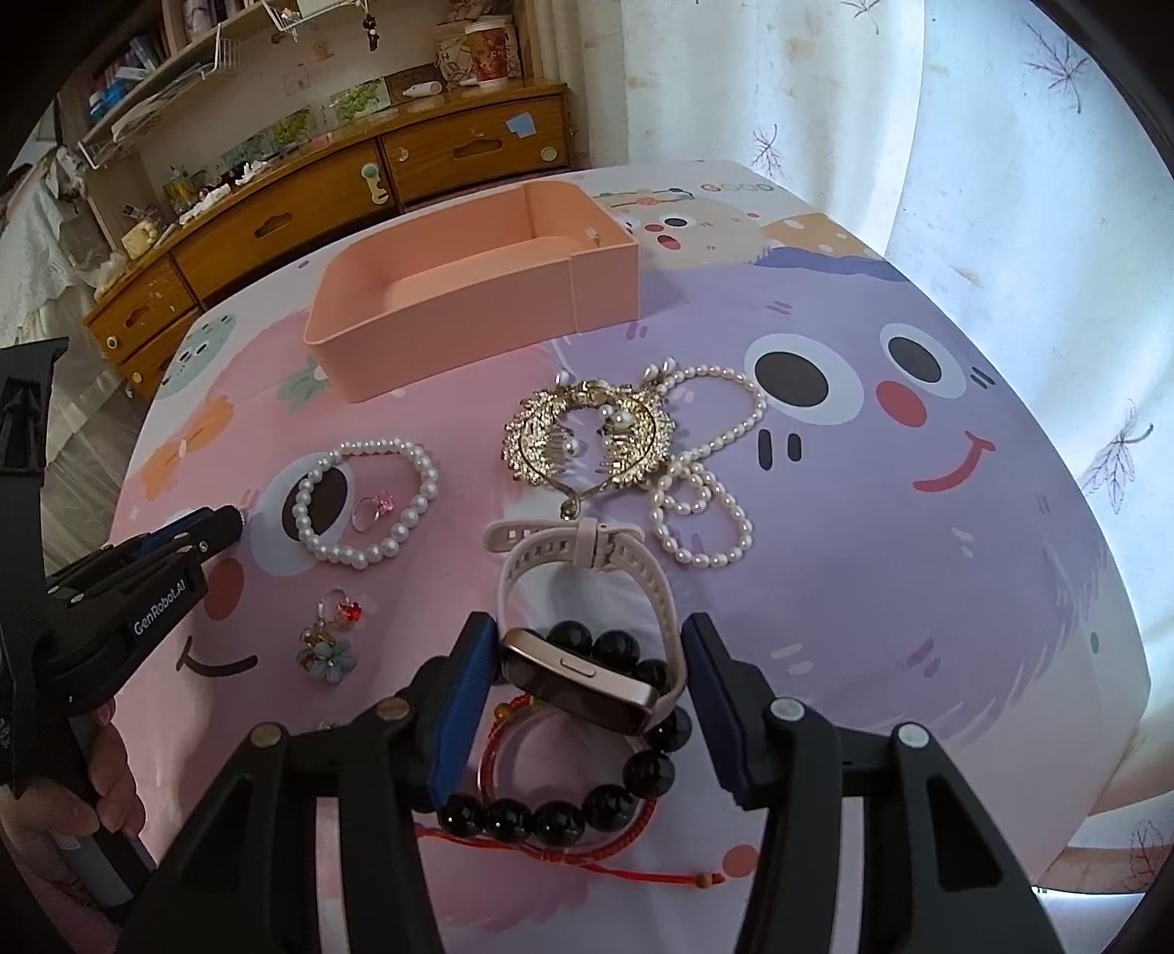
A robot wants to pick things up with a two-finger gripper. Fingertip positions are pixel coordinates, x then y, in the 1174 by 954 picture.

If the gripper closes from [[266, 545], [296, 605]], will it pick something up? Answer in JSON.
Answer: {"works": false, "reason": "misses"}

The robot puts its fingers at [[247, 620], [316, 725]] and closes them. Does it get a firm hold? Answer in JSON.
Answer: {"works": false, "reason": "misses"}

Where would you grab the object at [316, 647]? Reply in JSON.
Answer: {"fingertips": [[312, 701], [344, 599]]}

